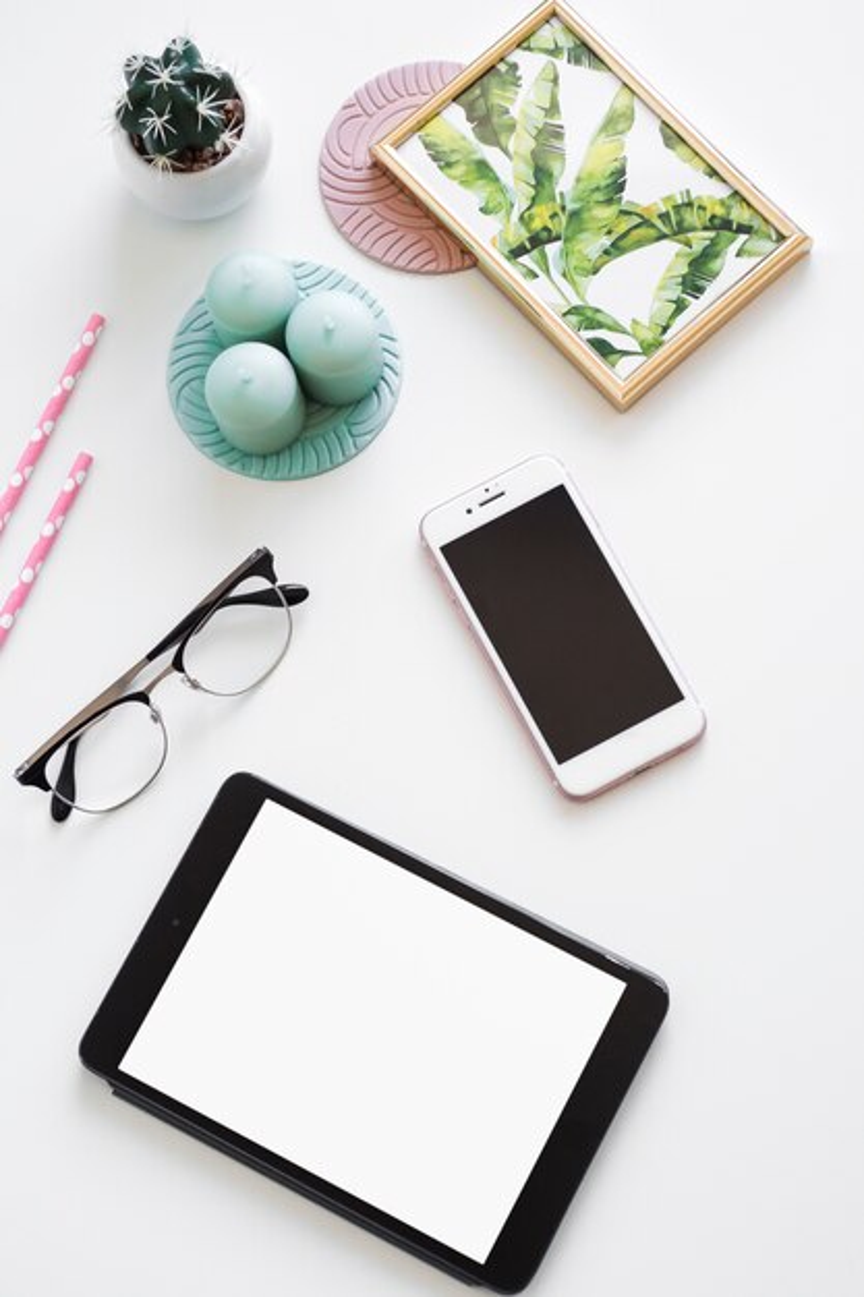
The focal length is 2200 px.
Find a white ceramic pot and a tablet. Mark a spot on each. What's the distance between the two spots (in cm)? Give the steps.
White ceramic pot: at (206, 183), depth ~ 87.6 cm
Tablet: at (376, 1032), depth ~ 88.1 cm
Difference in the image plane ~ 34.5 cm
Depth difference = 88.1 - 87.6 = 0.5 cm
Total distance = sqrt(difference in the image plane**2 + depth difference**2) = sqrt(34.5**2 + 0.5**2) = 34.5 cm
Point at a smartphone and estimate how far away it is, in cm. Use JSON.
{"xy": [562, 626], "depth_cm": 89.4}
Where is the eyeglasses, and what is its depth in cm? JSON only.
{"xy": [131, 713], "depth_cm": 90.0}
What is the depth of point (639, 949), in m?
0.888
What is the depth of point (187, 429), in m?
0.907
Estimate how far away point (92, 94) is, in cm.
93.0
